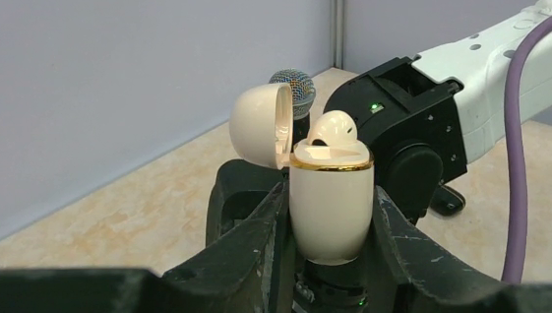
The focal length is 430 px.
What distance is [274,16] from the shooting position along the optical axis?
886 millimetres

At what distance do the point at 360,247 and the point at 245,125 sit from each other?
43mm

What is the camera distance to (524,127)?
758mm

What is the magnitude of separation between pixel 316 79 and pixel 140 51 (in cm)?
43.6

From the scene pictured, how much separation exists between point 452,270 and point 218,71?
785 millimetres

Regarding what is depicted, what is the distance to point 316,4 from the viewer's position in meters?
0.97

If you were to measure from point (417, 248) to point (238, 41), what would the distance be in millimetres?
795

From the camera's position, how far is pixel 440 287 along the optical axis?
0.07m

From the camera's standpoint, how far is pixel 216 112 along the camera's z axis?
2.805 feet

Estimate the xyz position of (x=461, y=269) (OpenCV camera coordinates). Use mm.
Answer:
(34, 21, 75)

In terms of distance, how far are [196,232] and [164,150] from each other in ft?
0.82

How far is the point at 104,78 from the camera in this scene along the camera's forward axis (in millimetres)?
664

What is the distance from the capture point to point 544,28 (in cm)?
22.4

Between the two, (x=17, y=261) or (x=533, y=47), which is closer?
(x=533, y=47)

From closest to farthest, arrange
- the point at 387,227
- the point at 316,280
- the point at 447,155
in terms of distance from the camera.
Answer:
the point at 387,227 → the point at 447,155 → the point at 316,280

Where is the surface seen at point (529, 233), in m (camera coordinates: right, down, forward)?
(0.336, 0.103, 0.529)

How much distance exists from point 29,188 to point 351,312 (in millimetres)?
530

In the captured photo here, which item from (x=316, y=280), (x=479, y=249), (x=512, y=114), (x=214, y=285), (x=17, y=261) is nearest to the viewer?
(x=214, y=285)

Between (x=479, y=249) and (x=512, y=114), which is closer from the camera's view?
(x=512, y=114)

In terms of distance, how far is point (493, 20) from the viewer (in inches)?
31.50

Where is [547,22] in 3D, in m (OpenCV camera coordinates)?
(0.157, -0.078, 0.225)

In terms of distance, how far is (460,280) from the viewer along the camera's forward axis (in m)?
0.07

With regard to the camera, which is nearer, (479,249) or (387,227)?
(387,227)
